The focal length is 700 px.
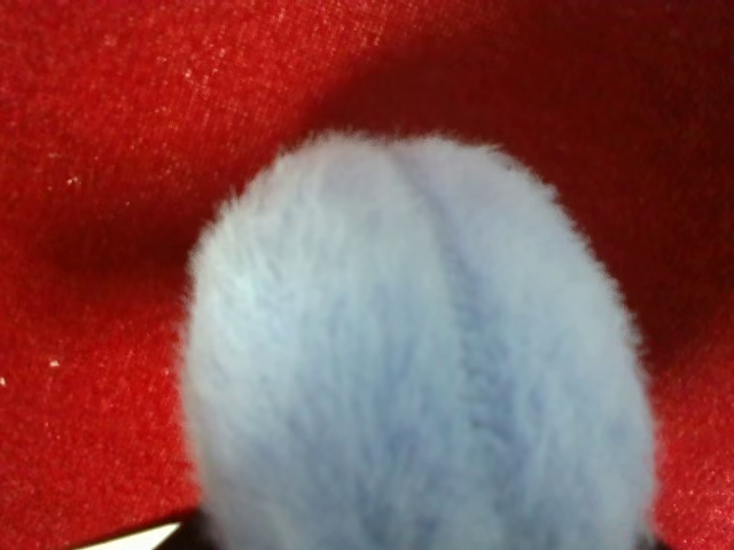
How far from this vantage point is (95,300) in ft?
0.42

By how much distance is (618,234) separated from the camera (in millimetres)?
127

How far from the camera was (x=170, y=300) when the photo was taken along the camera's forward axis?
0.13 metres

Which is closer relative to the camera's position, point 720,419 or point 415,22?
point 415,22

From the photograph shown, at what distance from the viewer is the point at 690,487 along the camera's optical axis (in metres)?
0.15

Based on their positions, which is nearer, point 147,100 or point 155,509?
point 147,100

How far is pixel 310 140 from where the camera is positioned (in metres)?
0.12

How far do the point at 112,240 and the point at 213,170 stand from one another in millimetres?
23

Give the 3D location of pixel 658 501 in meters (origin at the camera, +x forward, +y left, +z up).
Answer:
(0.151, -0.063, -0.049)

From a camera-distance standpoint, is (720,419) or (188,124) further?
(720,419)

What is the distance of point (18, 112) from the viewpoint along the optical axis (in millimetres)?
116

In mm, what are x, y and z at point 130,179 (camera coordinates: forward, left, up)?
(120, 40, 16)

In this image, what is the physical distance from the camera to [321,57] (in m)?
0.11

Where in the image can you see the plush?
[412, 354]

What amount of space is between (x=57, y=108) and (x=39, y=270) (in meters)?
0.03

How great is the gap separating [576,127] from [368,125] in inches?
1.39

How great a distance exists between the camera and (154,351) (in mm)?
133

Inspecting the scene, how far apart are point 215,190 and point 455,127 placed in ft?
0.14
